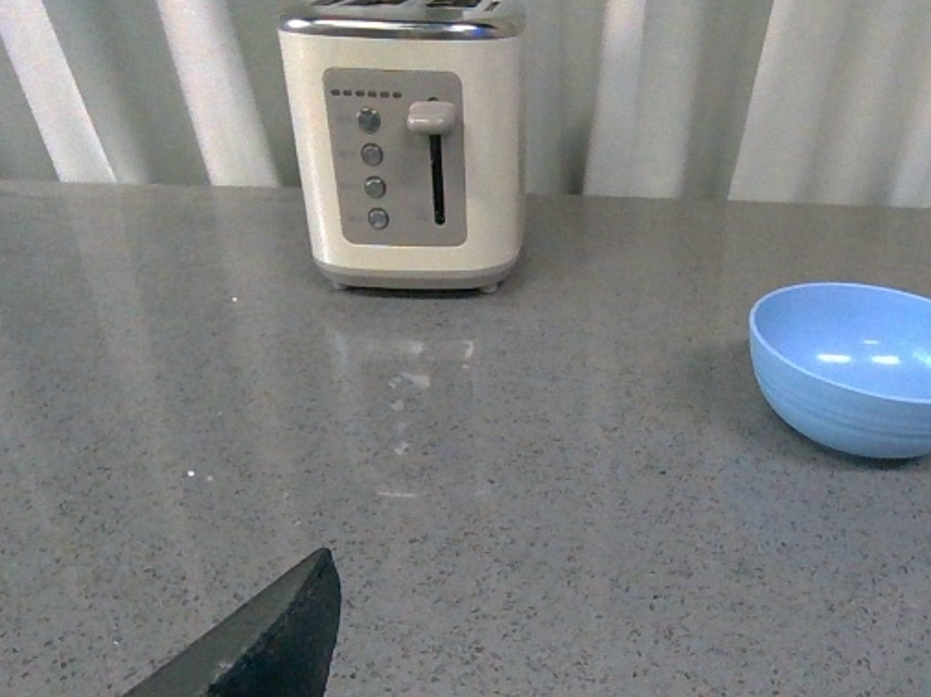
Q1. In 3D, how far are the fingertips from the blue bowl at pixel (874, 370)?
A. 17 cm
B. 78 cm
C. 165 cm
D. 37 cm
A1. D.

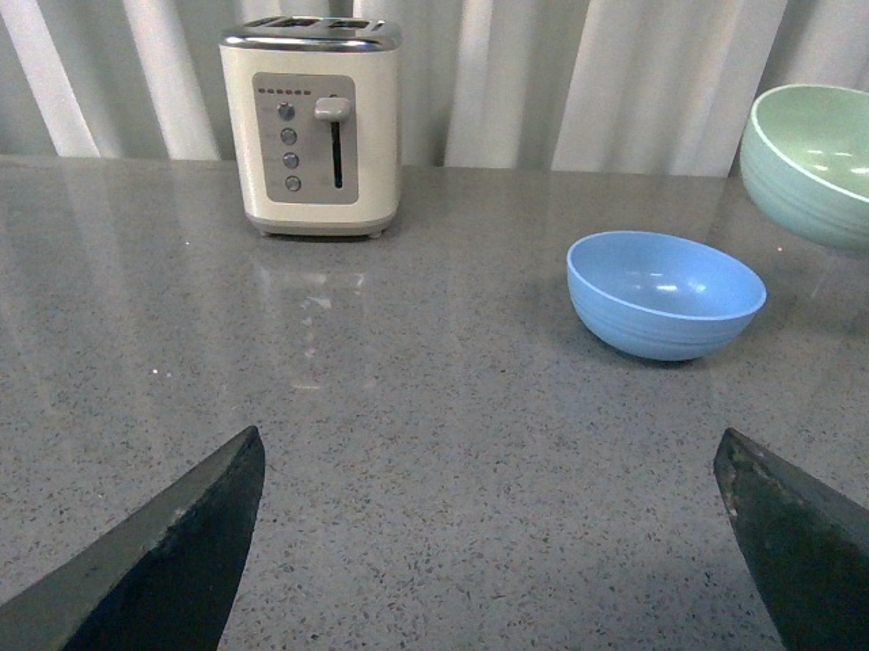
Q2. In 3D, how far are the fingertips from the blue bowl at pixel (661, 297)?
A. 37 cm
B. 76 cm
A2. A.

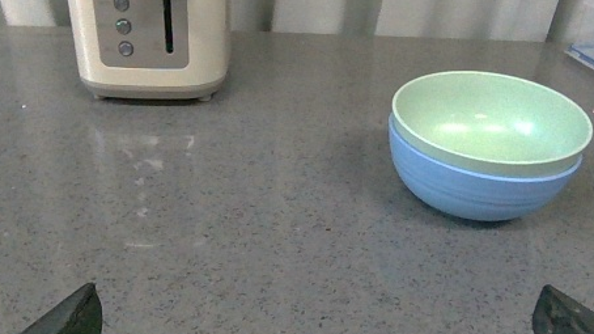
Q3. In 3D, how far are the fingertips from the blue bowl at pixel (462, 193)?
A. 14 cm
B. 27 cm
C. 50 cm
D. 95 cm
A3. B.

